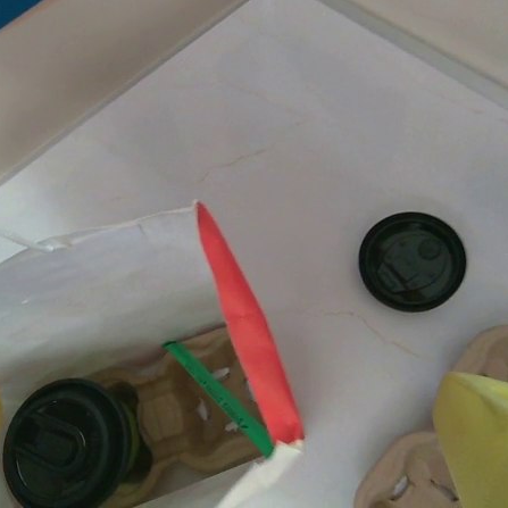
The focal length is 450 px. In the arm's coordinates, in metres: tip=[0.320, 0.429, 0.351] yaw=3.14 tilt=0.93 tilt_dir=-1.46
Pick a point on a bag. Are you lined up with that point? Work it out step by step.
Bag: pixel (88, 306)
Spot straight below the gripper: (269, 440)
Offset right in the image ≈ -0.105 m
Offset up in the image ≈ 0.073 m
Image right, in the arm's axes = (cos(yaw), sin(yaw)) = (cos(3.14), sin(3.14)) = (-1.000, 0.002)
Image up, in the arm's axes = (-sin(yaw), cos(yaw)) = (-0.002, -1.000)
Move = offset right × image right + offset up × image up = -0.105 × (-1.000, 0.002) + 0.073 × (-0.002, -1.000) = (0.105, -0.073) m
New position = tip + move = (0.320, 0.429) + (0.105, -0.073) = (0.425, 0.356) m
Length of the move = √(0.105² + (-0.073)²) = 0.128 m
Lined up (within 0.02 m)? 0.128 ≥ 0.02, so no
